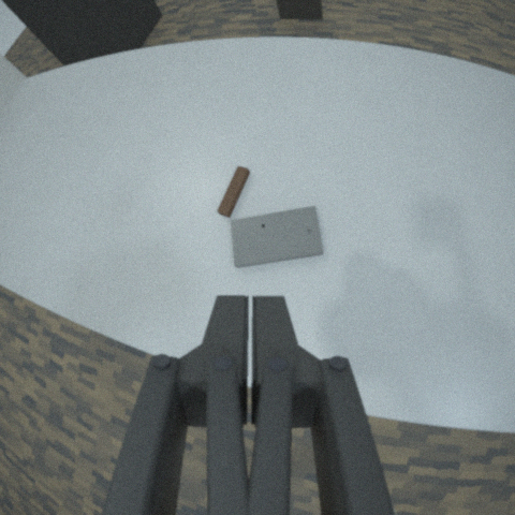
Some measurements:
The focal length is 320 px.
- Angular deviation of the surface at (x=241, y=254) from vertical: 90°
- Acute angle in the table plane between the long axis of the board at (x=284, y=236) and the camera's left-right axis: 6°
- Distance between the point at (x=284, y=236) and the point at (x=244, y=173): 10.4 cm
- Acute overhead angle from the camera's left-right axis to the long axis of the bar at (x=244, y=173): 67°
